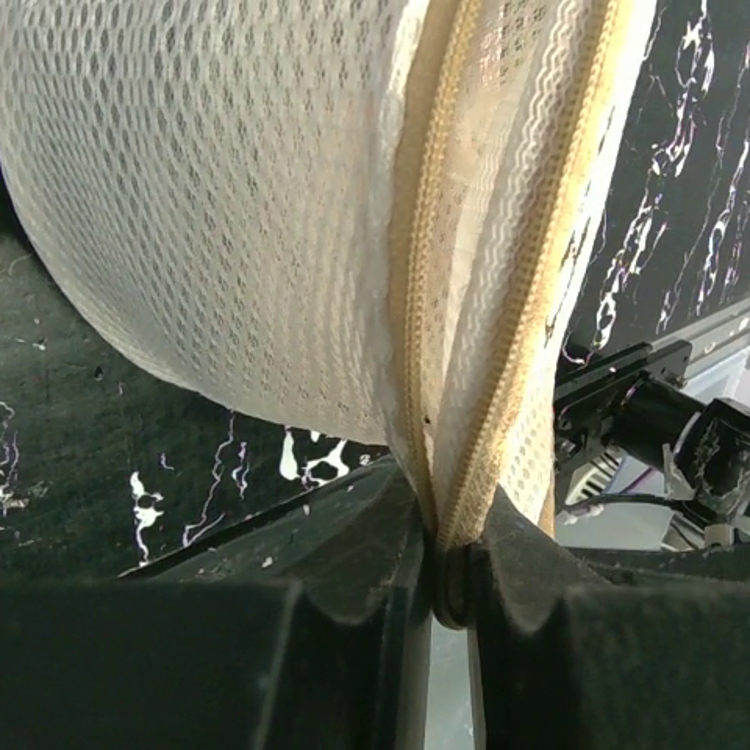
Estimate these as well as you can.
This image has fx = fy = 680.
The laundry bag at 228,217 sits 14.7 centimeters from the camera.
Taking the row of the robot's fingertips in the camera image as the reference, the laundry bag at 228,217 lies above it.
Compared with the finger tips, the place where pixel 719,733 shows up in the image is lower.
